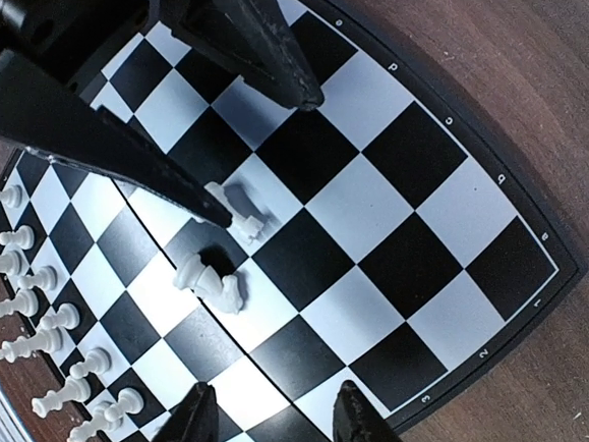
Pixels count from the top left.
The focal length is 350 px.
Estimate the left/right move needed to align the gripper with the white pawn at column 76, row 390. 4.7 in to the left
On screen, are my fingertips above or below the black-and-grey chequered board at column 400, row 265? below
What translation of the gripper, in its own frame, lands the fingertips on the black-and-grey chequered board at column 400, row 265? 2.0 in to the right; 0.6 in up; 1.9 in forward
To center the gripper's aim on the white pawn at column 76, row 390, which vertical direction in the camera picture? down
